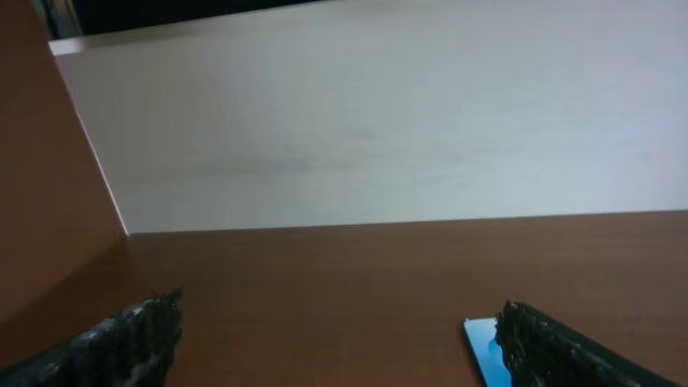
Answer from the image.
Tell me which of the surface at column 120, row 172 and the surface at column 27, row 277 is more distant from the lens.
the surface at column 120, row 172
The surface at column 248, row 122 closer than the surface at column 469, row 19? Return a boolean.
false
Let me know the depth of the pale wall at column 375, row 118.
around 60 centimeters
Is the distance from the camera to the surface at column 634, row 292 smaller than the distance from the camera to the surface at column 91, row 24? Return a boolean.
true
